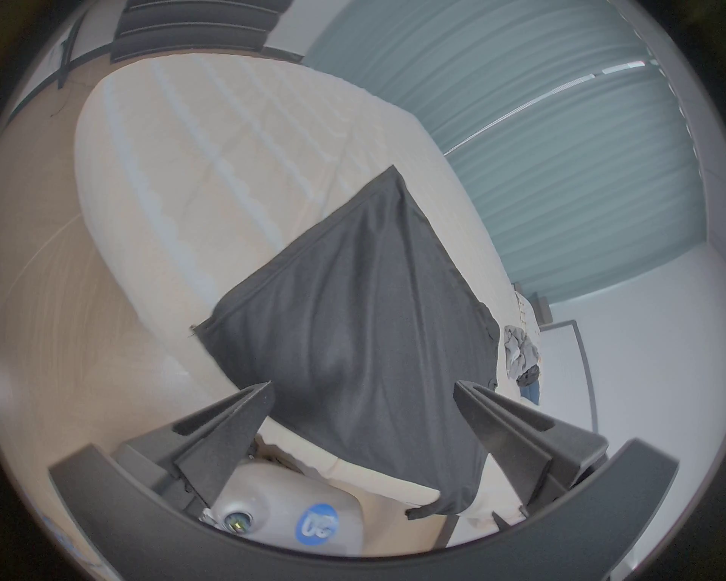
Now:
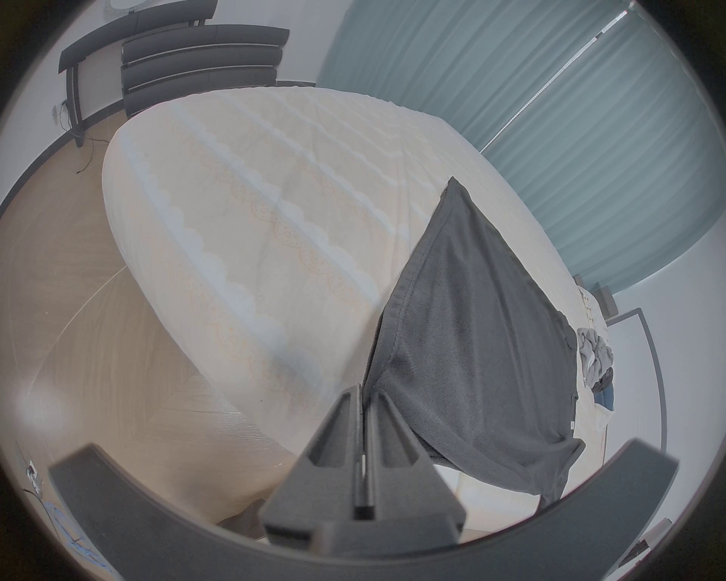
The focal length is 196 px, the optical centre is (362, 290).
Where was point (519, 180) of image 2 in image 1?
[476, 188]
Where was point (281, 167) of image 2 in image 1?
[226, 131]
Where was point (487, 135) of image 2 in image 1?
[456, 139]
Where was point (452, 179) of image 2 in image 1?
[391, 167]
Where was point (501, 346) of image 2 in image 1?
[401, 312]
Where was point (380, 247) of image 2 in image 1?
[294, 206]
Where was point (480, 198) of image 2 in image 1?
[422, 190]
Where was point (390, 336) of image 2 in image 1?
[280, 272]
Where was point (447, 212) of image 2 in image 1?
[373, 190]
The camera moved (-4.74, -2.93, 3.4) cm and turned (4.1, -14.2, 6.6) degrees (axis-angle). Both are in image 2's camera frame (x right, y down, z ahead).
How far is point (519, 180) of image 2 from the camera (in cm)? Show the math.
In image 1: (476, 188)
Lens distortion: too large to triangulate
Depth ≈ 105.1 cm
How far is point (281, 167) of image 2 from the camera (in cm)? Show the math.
In image 1: (226, 131)
Lens distortion: too large to triangulate
Depth ≈ 16.5 cm
